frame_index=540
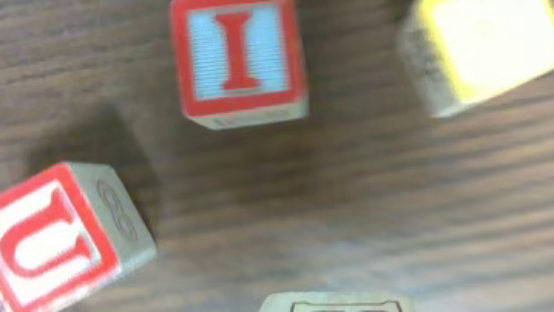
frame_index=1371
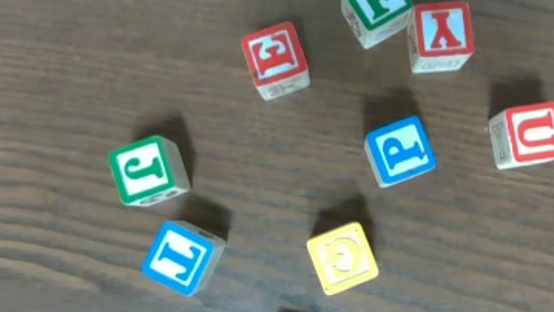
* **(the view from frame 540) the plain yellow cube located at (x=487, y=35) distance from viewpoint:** 12.2 cm
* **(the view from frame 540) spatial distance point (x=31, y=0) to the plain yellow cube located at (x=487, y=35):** 13.4 cm
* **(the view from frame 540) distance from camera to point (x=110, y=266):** 12.6 cm
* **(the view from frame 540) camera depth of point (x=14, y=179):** 15.9 cm
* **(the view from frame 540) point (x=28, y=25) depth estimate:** 16.1 cm
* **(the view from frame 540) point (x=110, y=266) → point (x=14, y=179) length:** 5.4 cm
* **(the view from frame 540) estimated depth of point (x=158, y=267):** 15.5 cm
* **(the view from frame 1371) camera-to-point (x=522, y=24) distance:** 29.0 cm
